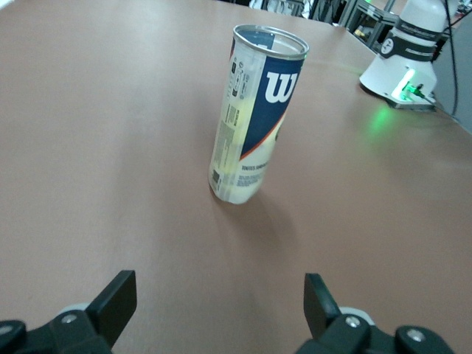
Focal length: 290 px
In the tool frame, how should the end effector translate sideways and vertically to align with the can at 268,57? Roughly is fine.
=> right: 4 cm, up: 17 cm
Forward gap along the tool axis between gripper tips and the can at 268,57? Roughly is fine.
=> ~12 cm
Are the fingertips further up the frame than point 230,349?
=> yes
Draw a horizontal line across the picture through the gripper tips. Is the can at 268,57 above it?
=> yes
